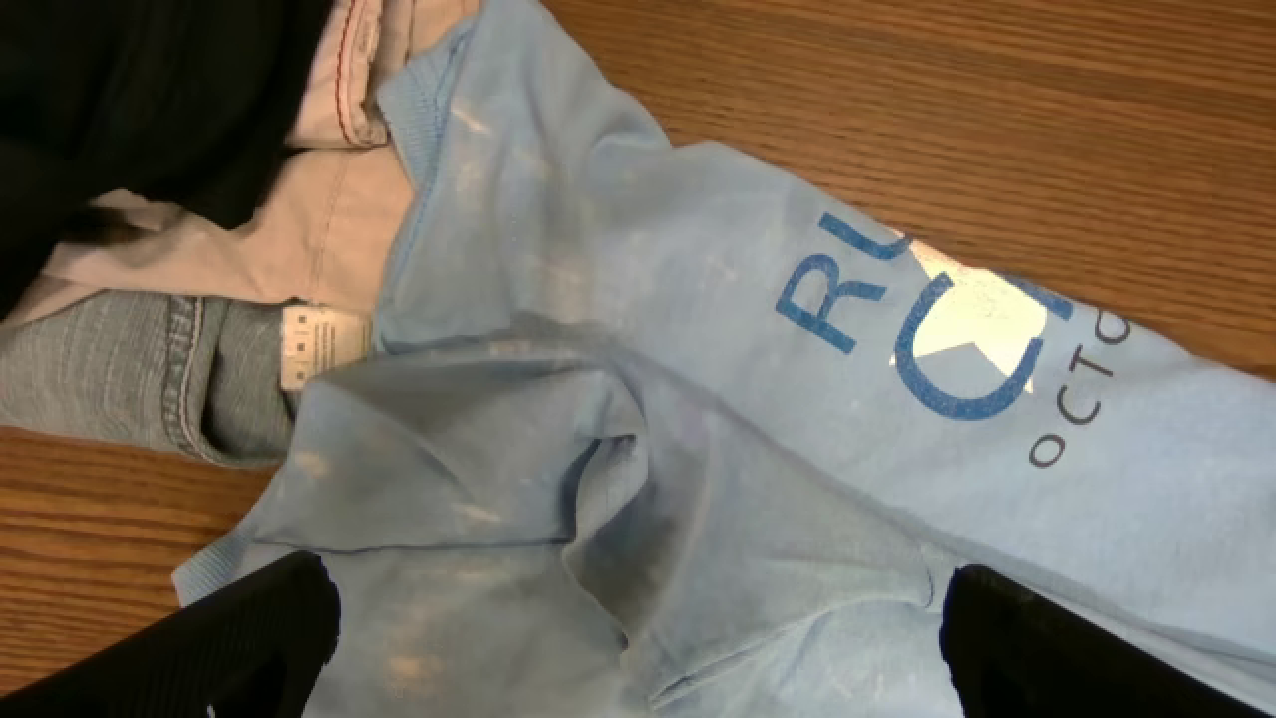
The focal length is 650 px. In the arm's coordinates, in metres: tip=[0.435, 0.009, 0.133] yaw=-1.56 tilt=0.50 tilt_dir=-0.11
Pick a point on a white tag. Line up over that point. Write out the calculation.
White tag: pixel (325, 332)
Where the gripper would land: (613, 479)
Gap right in the image ≈ -0.089 m
Gap up in the image ≈ 0.045 m
Image right, in the arm's axes = (cos(yaw), sin(yaw)) = (cos(-1.56), sin(-1.56)) = (0.011, -1.000)
Image up, in the arm's axes = (-sin(yaw), cos(yaw)) = (1.000, 0.011)
Move = gap right * image right + gap up * image up = -0.089 * (0.011, -1.000) + 0.045 * (1.000, 0.011) = (0.044, 0.089) m
Target = tip + move = (0.435, 0.009) + (0.044, 0.089) = (0.479, 0.098) m
Length of the move = sqrt(0.044^2 + 0.089^2) = 0.099 m
Lined up to begin with (within 0.02 m)? 0.099 >= 0.02, so no
